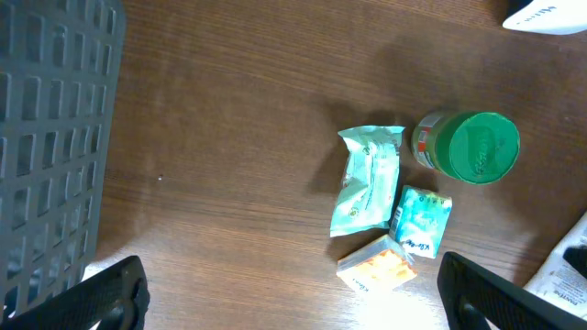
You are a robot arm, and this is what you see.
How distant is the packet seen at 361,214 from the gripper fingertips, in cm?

23.4 cm

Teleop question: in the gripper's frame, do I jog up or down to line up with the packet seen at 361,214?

down

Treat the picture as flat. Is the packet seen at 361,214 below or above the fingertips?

above

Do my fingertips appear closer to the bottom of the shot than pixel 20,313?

no

